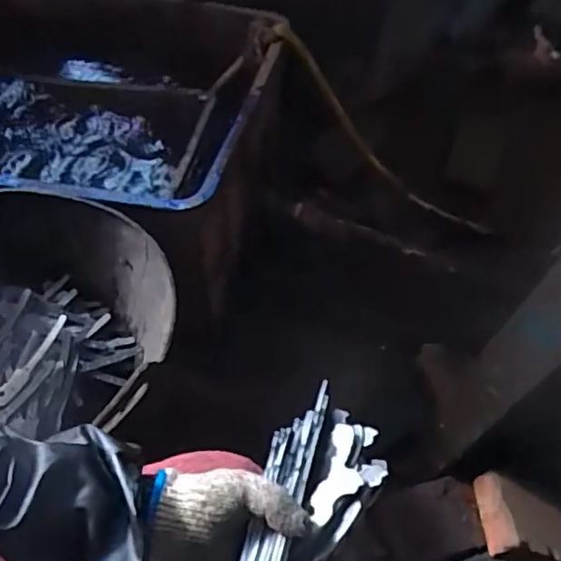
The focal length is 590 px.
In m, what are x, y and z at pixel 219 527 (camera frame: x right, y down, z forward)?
(-0.044, 0.178, 0.409)

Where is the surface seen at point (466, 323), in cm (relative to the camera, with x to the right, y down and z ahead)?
(31.6, 7.7, 103.8)

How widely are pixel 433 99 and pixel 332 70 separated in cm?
26.0

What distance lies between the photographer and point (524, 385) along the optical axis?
0.721m

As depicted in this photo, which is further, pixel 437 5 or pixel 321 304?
pixel 437 5

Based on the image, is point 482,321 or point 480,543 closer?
point 480,543

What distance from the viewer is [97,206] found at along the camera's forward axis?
0.745m

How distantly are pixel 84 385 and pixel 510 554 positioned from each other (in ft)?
2.030

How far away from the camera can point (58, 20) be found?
1.070 m

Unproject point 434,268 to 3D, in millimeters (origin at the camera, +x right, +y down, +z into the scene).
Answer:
(259, -18, 1030)

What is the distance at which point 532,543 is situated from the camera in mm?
795

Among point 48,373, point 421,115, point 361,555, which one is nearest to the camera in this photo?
point 48,373

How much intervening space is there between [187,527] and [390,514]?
57.2cm

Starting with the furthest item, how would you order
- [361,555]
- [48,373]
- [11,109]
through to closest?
1. [11,109]
2. [361,555]
3. [48,373]

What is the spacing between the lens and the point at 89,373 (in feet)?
2.511

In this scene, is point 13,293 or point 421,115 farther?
point 421,115

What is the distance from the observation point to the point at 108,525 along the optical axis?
394 millimetres

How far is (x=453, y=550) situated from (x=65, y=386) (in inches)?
23.79

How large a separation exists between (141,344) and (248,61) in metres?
0.498

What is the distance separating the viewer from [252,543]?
42.0cm

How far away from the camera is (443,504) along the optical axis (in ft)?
2.968

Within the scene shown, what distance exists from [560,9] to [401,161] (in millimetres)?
591

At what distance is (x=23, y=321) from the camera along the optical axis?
0.781 meters
